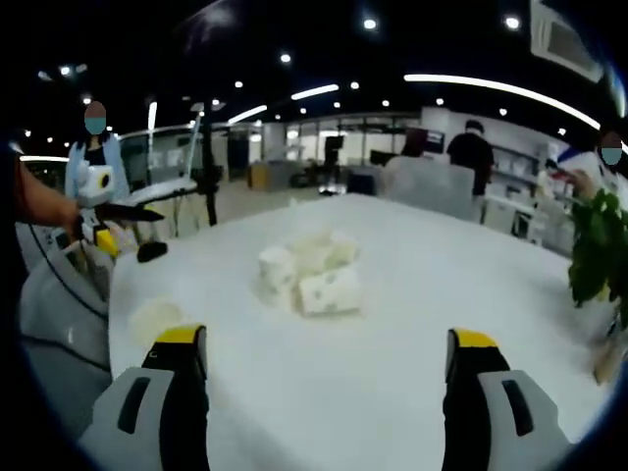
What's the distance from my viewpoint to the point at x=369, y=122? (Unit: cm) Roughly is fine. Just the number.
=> 484
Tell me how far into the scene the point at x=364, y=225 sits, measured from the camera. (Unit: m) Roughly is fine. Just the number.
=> 0.69
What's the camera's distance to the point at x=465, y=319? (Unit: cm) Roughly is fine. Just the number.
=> 27
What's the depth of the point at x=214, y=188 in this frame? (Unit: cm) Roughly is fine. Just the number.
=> 70
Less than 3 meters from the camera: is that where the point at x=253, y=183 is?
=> no
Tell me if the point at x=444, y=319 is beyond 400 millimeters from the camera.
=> no
